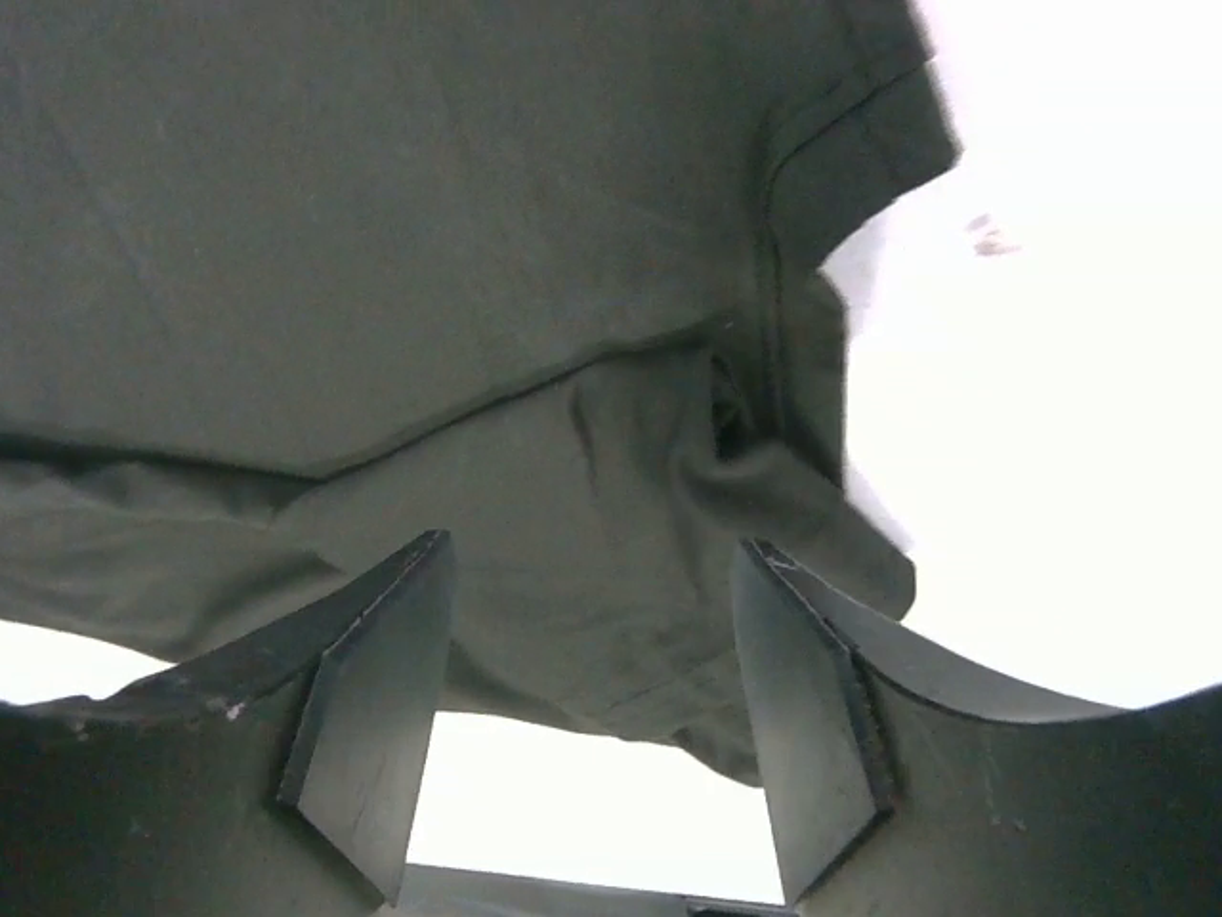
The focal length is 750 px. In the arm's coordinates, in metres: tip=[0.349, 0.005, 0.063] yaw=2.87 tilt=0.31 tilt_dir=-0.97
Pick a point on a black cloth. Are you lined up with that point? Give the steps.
Black cloth: at (480, 287)
Spot straight below the gripper: (648, 398)
Gap right in the picture ~ -0.044 m
Gap up in the picture ~ 0.024 m
Picture right, in the arm's axes = (cos(yaw), sin(yaw)) = (cos(2.87), sin(2.87)) = (-0.963, 0.268)
Picture up, in the arm's axes = (-sin(yaw), cos(yaw)) = (-0.268, -0.963)
Move = gap right * picture right + gap up * picture up = -0.044 * (-0.963, 0.268) + 0.024 * (-0.268, -0.963) = (0.036, -0.035) m
New position = tip + move = (0.349, 0.005) + (0.036, -0.035) = (0.385, -0.030) m
Length of the move = sqrt(0.036**2 + (-0.035)**2) = 0.050 m
Lined up (within 0.02 m)? 0.050 >= 0.02, so no
